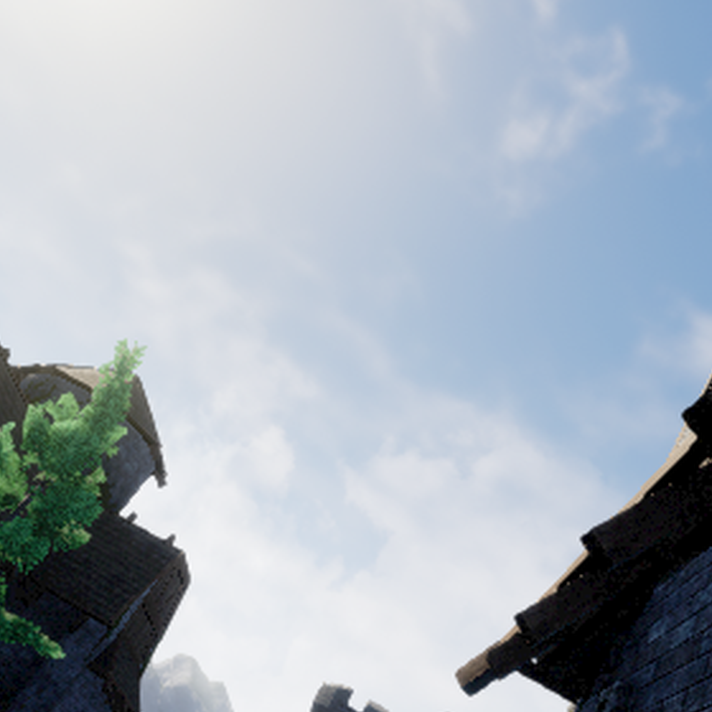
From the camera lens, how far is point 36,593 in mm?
24131

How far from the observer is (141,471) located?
29743mm

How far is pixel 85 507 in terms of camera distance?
1645 centimetres

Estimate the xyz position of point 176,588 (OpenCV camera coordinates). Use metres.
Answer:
(-5.91, 7.93, 28.70)

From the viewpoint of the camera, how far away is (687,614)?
17.0 feet

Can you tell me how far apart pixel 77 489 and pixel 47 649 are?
3.44 meters

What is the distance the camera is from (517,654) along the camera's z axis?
568 centimetres

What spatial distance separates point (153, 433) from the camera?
29671mm

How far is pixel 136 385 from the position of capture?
31.3 meters

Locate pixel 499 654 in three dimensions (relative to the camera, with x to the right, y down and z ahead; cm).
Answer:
(104, 211, 570)

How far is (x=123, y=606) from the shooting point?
24.5 meters

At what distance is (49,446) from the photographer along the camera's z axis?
55.0 feet

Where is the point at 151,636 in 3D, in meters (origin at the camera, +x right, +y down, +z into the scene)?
(-6.74, 9.53, 28.70)
